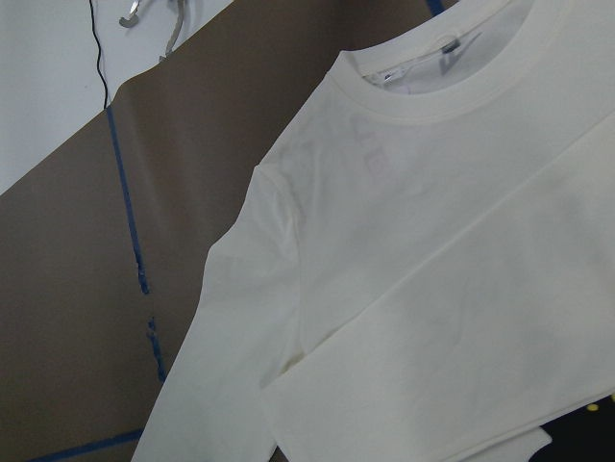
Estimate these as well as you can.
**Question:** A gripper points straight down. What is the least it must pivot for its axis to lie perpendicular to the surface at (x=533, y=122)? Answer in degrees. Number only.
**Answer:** 1

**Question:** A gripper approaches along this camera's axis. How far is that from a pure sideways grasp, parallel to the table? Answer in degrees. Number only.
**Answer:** 59

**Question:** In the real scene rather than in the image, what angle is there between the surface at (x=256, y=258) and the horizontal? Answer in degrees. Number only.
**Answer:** 0

